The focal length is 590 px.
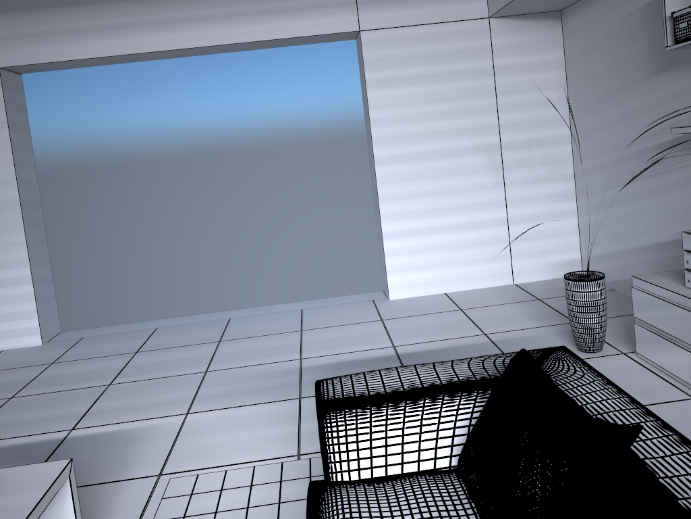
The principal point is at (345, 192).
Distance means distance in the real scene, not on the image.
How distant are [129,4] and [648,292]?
4136mm

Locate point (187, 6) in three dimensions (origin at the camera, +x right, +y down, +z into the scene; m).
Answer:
(-1.25, -1.47, 4.69)

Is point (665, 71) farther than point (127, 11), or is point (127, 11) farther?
point (127, 11)

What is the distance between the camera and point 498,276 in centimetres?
502

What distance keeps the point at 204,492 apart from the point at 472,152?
3.38 m

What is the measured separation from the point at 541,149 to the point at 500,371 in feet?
11.2

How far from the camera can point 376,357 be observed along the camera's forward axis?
3.69m

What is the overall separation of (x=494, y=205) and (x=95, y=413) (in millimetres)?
3315

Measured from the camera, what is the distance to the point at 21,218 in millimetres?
4723

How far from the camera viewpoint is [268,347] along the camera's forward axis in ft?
13.5

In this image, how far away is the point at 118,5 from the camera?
15.3ft

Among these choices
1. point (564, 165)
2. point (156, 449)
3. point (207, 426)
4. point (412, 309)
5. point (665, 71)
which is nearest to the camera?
point (156, 449)

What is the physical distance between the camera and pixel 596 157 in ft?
15.0

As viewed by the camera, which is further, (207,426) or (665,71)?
(665,71)

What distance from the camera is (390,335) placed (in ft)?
13.4

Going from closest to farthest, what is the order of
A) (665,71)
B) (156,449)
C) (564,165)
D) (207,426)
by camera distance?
(156,449)
(207,426)
(665,71)
(564,165)

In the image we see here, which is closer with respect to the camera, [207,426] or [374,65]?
[207,426]

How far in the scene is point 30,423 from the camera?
129 inches

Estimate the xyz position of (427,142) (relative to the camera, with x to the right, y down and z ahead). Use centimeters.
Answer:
(68, -41, 490)

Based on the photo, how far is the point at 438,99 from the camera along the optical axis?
4877 mm

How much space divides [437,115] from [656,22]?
68.5 inches

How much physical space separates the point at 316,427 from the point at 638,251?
8.65 ft

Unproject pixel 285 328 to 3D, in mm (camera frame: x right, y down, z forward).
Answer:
(-459, 1023, 4519)
